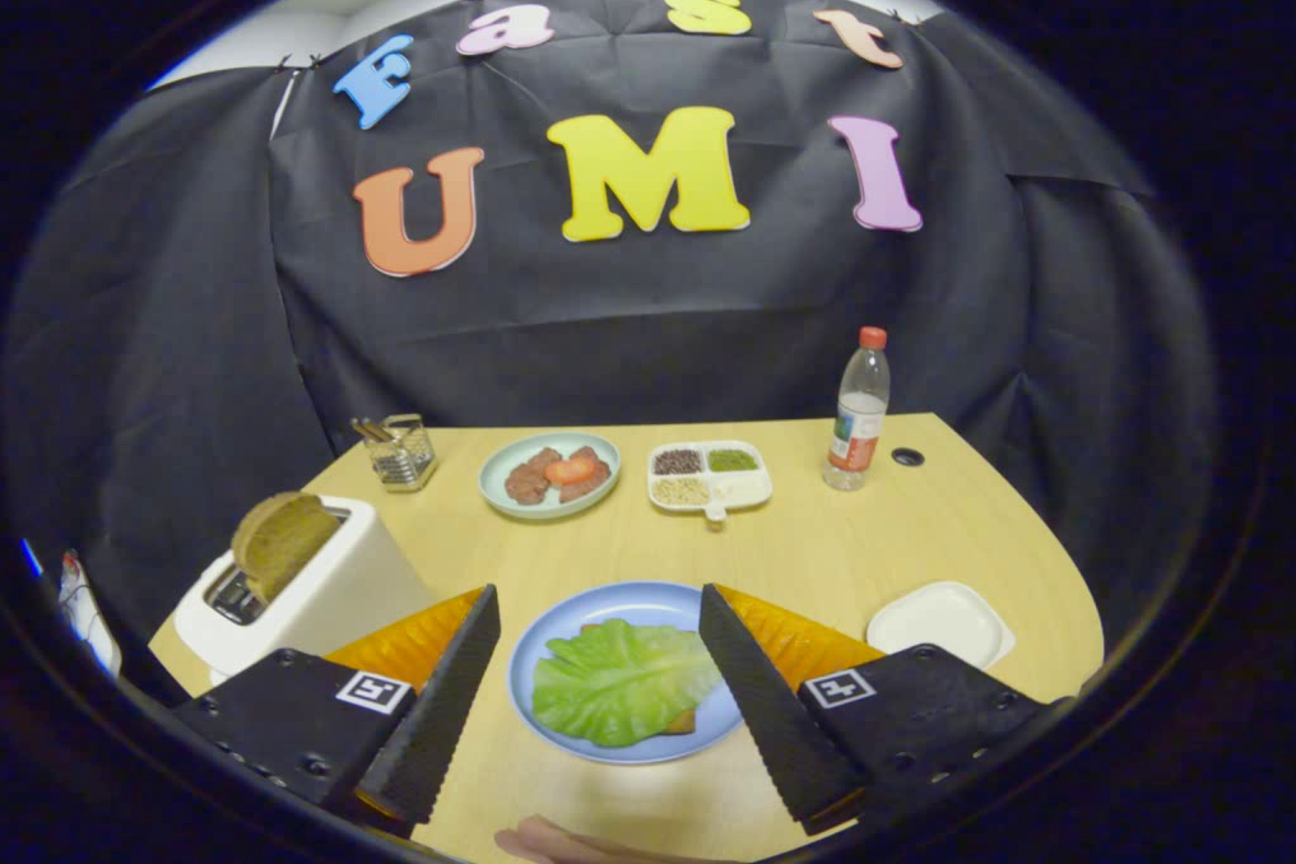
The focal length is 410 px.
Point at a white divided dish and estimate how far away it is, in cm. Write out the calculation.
Location: (738, 486)
Opposite edges: (646, 483), (770, 479)
Size in pixels = sqrt((770 - 646)^2 + (483 - 479)^2) = 124 px
Real size: about 16.7 cm
Distance from the camera = focal length * real size / size in pixels = 410 * 16.7 / 124 = 55.2 cm
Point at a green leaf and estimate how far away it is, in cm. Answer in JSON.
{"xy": [626, 674], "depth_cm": 25.4}
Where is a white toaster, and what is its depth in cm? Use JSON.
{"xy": [353, 591], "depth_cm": 22.2}
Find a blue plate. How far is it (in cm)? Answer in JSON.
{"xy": [636, 600], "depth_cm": 34.5}
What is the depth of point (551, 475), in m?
0.567
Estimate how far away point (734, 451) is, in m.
0.590
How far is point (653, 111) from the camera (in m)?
0.583
